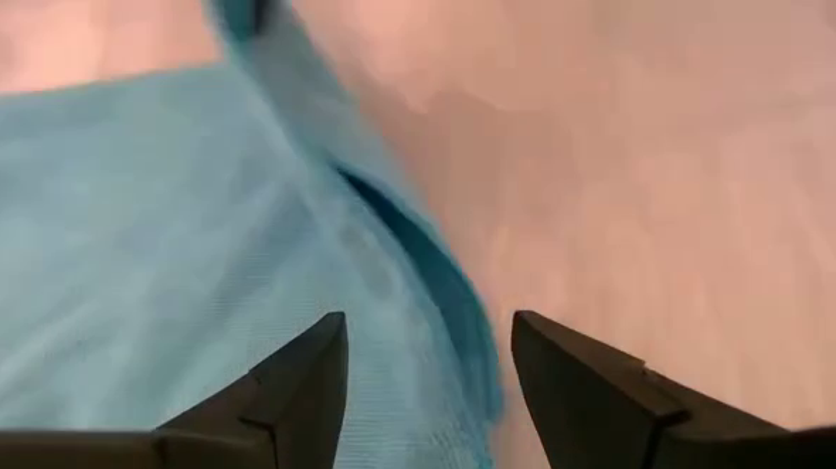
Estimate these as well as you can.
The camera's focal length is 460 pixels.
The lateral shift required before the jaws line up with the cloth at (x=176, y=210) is 10.8 cm left.
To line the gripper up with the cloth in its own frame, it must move 0.5 cm up.
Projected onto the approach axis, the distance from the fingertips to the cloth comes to 10.9 cm.
